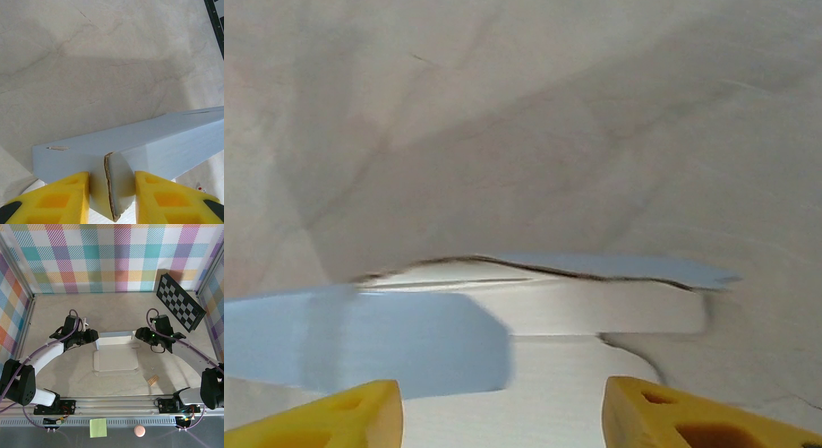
<question>Farther one, the raised wall located at [590, 308] or the point at [389, 246]? Reply in plain English.</question>
<answer>The point at [389, 246], it's more distant.</answer>
<question>Q: distance between the point at [242, 268] and the point at [415, 408]? No need to be exact. Reply in plain English.</question>
<answer>27 cm</answer>
<question>What's the camera's distance to the point at [416, 150]? No need to be exact. Reply in plain English.</question>
<answer>Estimated at 29 cm.</answer>
<question>The point at [731, 381] and the raised wall located at [590, 308]: distance? No need to be exact. Reply in plain English.</question>
<answer>roughly 7 cm</answer>
<question>Measure the point at [389, 246] to the point at [416, 150], straight line. No need to be exact. Reply in plain English.</question>
<answer>About 7 cm apart.</answer>
